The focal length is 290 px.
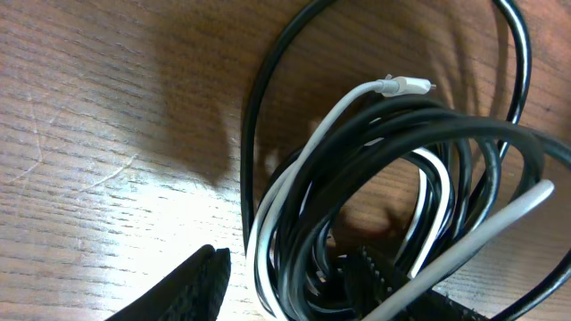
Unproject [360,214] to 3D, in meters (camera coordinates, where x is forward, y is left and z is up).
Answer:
(0.139, -0.035, -0.026)

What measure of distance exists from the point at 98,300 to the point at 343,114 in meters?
0.13

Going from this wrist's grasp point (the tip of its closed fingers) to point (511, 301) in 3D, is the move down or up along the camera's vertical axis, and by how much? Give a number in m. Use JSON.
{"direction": "down", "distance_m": 0.066}

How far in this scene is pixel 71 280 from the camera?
0.12 metres

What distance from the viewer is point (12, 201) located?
0.325ft

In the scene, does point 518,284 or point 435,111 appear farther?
point 518,284

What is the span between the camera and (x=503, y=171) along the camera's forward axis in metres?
0.15

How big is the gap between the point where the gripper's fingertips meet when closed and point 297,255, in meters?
0.005

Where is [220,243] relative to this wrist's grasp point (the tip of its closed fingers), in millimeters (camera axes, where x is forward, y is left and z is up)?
(31, 28, -2)

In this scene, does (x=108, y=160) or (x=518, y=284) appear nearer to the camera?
(x=108, y=160)

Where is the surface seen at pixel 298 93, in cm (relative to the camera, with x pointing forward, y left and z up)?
(10.9, -0.4, 2.6)

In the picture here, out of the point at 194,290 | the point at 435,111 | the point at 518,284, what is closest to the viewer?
the point at 194,290

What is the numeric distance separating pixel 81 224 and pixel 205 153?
53 mm

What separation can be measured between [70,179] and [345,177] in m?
0.10

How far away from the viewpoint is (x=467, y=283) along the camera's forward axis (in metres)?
0.18

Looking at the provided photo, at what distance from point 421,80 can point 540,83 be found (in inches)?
2.70

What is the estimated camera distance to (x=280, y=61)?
104 mm

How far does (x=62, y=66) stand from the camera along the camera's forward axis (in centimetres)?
8.8

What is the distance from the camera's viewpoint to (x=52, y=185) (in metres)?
0.10

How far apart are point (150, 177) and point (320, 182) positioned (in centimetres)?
6.3

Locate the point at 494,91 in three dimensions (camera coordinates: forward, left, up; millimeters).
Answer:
(131, -95, 32)

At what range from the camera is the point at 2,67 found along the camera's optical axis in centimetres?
8.5

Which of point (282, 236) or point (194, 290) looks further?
point (282, 236)

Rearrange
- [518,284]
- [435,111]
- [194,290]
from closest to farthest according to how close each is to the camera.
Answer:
[194,290] → [435,111] → [518,284]

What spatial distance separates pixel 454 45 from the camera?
0.12 metres

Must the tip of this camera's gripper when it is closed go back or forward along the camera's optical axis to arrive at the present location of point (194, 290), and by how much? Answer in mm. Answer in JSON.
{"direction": "back", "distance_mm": 22}

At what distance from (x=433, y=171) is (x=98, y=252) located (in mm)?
140
